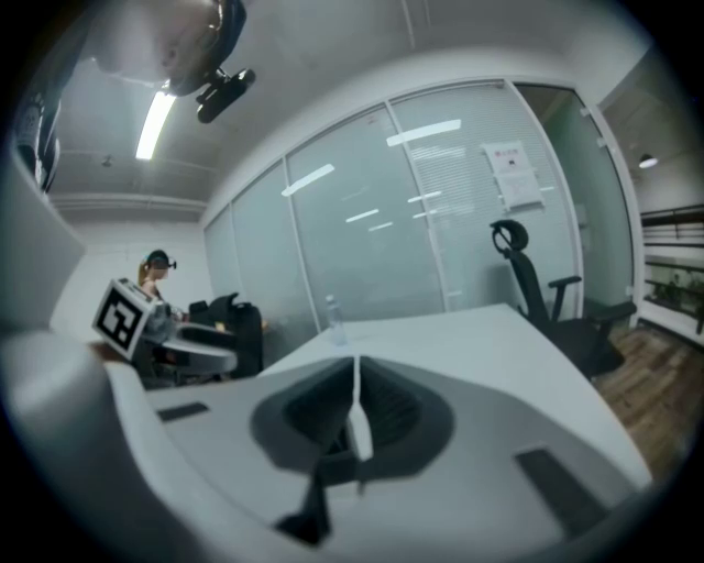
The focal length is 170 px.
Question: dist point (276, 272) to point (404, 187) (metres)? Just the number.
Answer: 1.40

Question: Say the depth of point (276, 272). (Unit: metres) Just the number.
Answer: 1.60

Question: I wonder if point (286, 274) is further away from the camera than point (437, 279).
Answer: Yes

